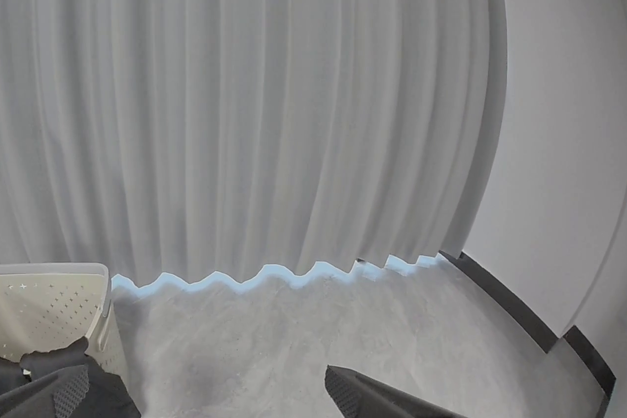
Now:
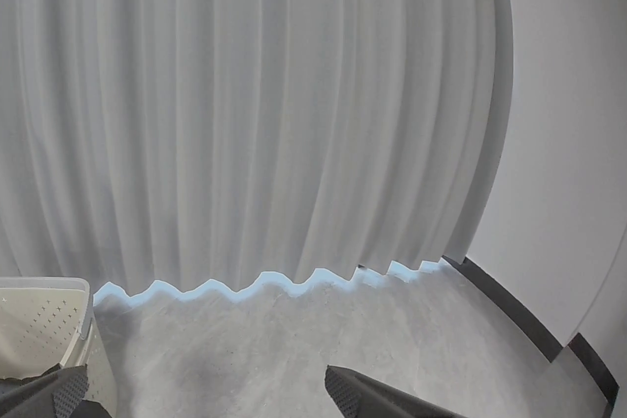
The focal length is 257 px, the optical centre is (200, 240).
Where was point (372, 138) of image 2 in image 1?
[369, 137]
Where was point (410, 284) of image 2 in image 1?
[408, 277]
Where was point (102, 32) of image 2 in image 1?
[116, 36]
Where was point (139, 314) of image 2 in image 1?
[147, 304]
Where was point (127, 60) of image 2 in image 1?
[139, 63]
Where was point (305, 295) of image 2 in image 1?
[306, 286]
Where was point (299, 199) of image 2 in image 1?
[300, 194]
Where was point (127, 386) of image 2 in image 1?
[138, 371]
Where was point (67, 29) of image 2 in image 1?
[82, 32]
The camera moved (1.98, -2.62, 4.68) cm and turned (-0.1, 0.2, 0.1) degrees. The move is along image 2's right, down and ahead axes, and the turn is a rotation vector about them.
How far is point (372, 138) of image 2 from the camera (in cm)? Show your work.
Match in image 1: (369, 137)
Lens distortion: too large to triangulate
Depth by eye ≈ 72.4 cm
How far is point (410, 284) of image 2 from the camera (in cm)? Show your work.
Match in image 1: (408, 277)
Lens distortion: too large to triangulate
Depth by eye ≈ 96.5 cm
